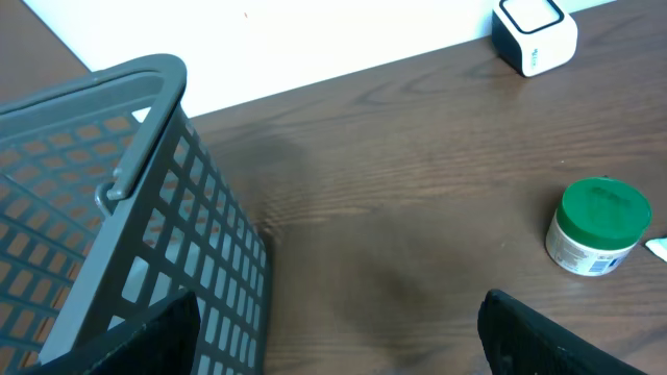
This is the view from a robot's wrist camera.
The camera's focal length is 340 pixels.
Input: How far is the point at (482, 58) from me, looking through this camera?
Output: About 60.8 centimeters from the camera.
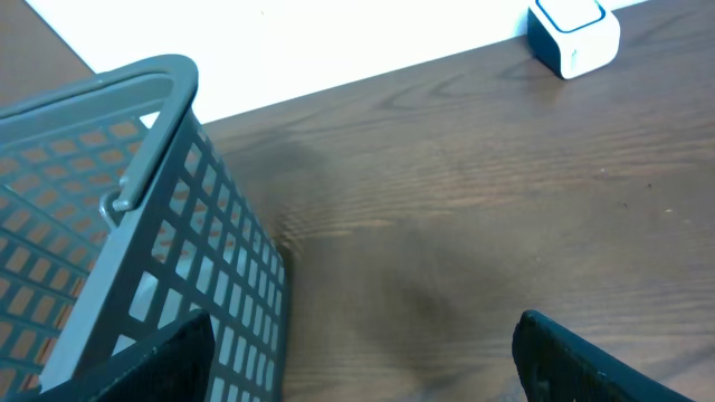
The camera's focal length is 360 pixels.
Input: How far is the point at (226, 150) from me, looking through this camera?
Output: About 69.0 centimeters from the camera.
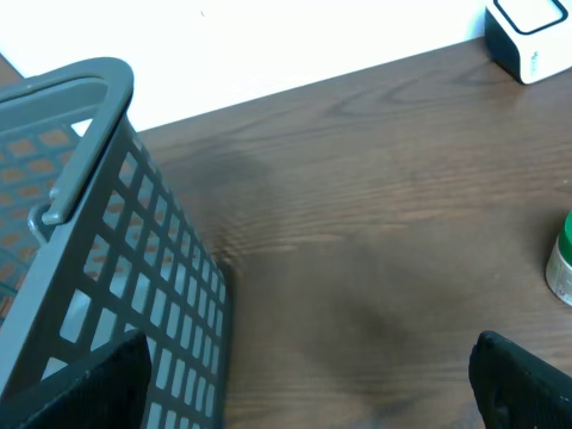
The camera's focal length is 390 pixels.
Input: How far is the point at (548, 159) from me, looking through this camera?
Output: About 44.2 centimeters from the camera.
